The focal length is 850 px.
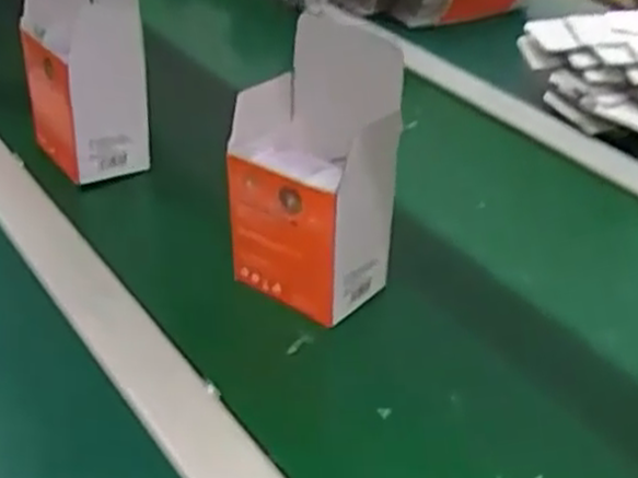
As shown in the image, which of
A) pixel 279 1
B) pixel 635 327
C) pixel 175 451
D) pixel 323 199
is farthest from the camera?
pixel 279 1

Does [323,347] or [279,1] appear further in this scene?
[279,1]

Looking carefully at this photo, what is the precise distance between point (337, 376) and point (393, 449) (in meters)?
0.06

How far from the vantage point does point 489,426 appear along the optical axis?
19.01 inches

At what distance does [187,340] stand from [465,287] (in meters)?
0.19

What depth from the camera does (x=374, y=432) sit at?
0.49m

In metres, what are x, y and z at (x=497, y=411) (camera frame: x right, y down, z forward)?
(0.105, 0.101, 0.489)

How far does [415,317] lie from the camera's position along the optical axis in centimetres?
55.4

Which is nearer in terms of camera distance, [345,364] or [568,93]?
[345,364]

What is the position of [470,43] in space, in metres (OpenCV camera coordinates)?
(0.180, -0.233, 1.016)

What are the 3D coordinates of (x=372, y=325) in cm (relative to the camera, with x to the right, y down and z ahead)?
(3.5, 5.6, 54.8)

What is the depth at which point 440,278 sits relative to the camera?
595 millimetres

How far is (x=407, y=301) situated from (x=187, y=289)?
0.15 metres

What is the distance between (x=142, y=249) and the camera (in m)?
0.63

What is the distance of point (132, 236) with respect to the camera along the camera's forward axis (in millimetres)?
644

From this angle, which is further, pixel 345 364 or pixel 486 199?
pixel 486 199

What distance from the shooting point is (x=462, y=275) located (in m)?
0.60

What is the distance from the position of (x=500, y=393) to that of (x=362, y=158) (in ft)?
0.54

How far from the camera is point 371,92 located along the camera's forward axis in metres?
0.51

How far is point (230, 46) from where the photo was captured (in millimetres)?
1201

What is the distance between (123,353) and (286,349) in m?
0.10

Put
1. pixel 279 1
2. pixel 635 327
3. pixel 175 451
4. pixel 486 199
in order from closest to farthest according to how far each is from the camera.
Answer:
pixel 175 451, pixel 635 327, pixel 486 199, pixel 279 1

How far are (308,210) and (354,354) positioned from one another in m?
0.10
